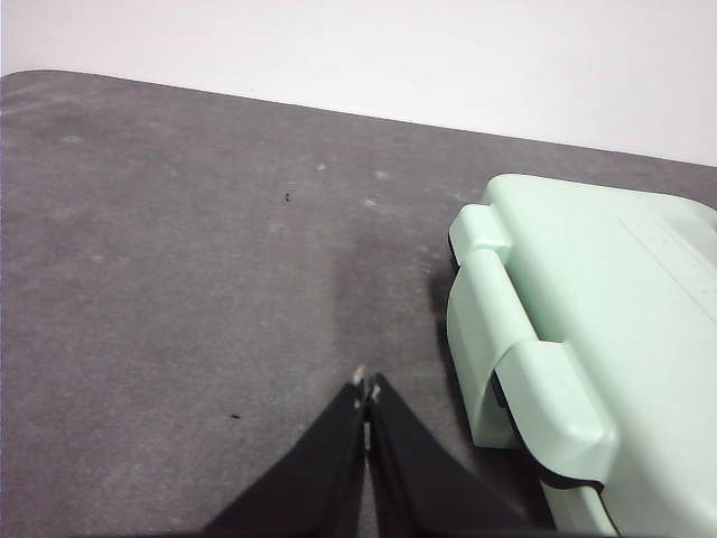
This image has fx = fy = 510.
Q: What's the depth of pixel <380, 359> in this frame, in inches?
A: 12 in
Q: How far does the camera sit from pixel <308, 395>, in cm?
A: 27 cm
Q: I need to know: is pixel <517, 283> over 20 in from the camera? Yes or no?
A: No
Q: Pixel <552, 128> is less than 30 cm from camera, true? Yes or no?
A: No
